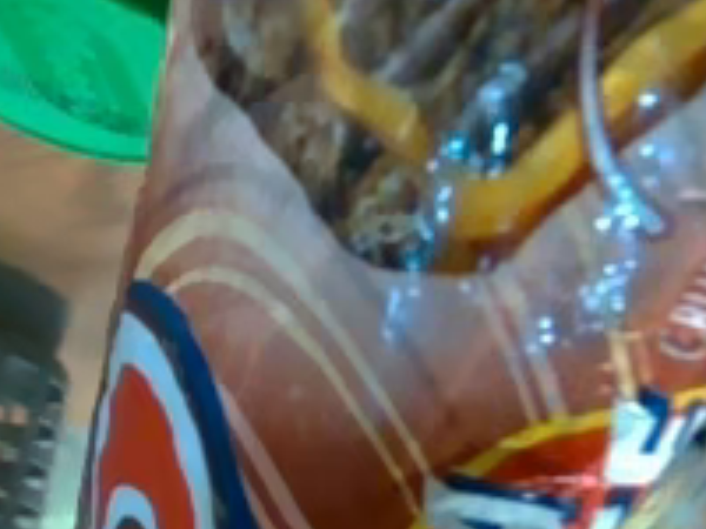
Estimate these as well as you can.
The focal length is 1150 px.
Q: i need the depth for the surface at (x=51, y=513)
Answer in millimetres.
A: Roughly 590 mm.
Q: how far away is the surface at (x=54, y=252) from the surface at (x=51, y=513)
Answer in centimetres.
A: ~14.3 cm
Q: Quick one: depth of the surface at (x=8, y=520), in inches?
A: That's 22.4 in.
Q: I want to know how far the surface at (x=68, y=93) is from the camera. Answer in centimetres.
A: Approximately 23.0 cm.
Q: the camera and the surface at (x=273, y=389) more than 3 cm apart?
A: Yep
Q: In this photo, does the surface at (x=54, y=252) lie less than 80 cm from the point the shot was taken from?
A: Yep
